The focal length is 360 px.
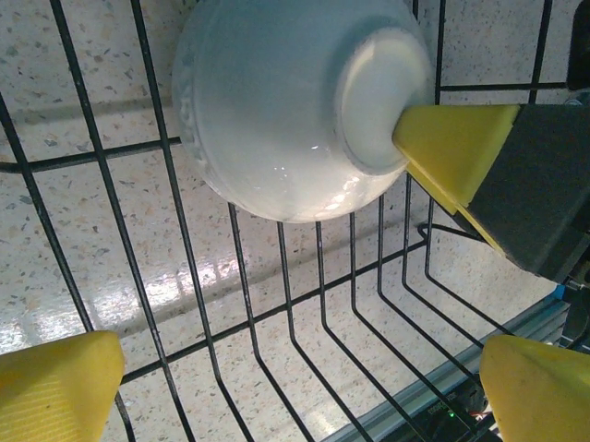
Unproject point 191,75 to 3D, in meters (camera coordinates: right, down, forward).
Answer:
(-0.038, -0.053, 0.130)

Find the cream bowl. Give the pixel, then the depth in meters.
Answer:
[284,101], 0.118 meters

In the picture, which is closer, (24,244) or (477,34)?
(24,244)

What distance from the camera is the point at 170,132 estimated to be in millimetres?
174

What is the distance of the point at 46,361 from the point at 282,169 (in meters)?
0.087

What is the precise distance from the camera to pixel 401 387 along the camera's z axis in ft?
1.187

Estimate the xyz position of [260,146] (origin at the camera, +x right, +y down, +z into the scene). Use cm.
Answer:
(-1.2, -2.6, 12.6)

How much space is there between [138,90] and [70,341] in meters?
0.119

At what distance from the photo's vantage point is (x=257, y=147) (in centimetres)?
12.6

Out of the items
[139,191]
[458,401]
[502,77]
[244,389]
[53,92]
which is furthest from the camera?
[458,401]

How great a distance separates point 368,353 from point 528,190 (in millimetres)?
241

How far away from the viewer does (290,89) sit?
11.6 centimetres

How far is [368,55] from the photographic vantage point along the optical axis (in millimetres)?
115

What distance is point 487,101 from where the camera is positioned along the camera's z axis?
0.304 meters

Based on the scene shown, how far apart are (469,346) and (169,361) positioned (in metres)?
0.361

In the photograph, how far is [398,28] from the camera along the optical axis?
4.69 inches

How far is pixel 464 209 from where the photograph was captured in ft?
0.388

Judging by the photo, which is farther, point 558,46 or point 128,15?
point 558,46
